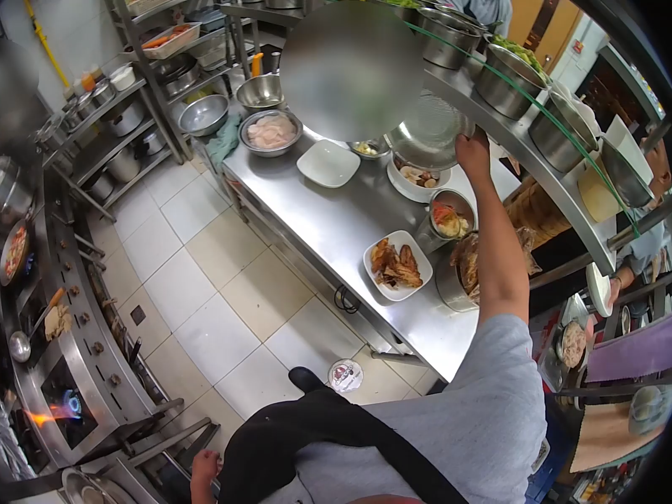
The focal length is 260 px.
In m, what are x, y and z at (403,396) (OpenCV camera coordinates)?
(0.431, 0.878, 1.364)

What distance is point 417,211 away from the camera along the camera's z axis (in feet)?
2.368

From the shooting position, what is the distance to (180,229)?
5.013 ft

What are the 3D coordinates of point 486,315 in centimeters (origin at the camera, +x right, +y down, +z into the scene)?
(22.1, 9.2, 32.3)

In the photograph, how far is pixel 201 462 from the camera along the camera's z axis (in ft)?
1.383

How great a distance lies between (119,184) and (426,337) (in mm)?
2109

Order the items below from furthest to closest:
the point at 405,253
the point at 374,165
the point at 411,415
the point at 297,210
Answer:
the point at 297,210 → the point at 374,165 → the point at 405,253 → the point at 411,415

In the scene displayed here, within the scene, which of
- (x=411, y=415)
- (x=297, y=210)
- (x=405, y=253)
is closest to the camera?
(x=411, y=415)

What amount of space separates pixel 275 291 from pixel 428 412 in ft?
4.208

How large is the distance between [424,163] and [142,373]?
163.1 cm

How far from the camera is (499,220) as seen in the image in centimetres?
37.1

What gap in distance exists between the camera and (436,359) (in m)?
0.581

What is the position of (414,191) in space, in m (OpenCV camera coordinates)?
(0.229, -0.175, 0.714)

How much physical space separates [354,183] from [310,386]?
1.119 metres

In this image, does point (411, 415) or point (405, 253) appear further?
point (405, 253)

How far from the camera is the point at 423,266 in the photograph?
24.23 inches

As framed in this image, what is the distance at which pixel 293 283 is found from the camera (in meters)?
1.425

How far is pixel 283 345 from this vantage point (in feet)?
4.424

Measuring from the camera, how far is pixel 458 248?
1.700 feet

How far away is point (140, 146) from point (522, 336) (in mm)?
2088

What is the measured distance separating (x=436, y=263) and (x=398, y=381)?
1.022m

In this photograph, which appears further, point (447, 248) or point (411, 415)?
point (447, 248)
